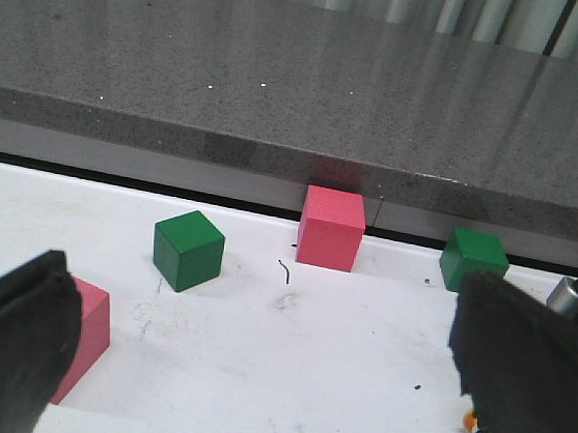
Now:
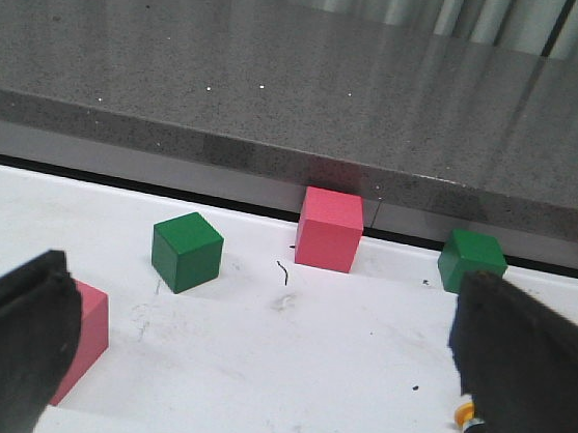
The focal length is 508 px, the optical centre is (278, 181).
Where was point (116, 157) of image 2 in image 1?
[118, 156]
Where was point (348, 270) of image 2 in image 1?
[349, 269]
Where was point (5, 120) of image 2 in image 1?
[6, 118]
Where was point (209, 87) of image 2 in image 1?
[210, 85]
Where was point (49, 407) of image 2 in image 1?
[50, 406]
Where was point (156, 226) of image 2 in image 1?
[157, 224]
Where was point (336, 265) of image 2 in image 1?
[338, 264]
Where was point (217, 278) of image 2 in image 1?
[218, 276]
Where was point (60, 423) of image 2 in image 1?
[61, 422]
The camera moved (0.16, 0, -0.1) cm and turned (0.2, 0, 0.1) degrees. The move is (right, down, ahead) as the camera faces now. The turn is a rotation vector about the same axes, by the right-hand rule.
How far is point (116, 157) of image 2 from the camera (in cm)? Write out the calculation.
Same point in image 1: (118, 156)
Lens distortion: small
With the camera's turn undone = (118, 156) rotated by (-0.2, 0, -0.1) degrees = (118, 158)
Parallax in x = 118 − 116 = 2 px, too small to triangulate
Estimated depth ≈ 57.4 cm
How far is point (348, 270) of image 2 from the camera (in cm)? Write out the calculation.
Same point in image 1: (349, 269)
Lens distortion: small
With the camera's turn undone = (349, 269) rotated by (-0.2, 0, -0.1) degrees = (349, 271)
Parallax in x = 349 − 348 = 1 px, too small to triangulate
Estimated depth ≈ 53.2 cm
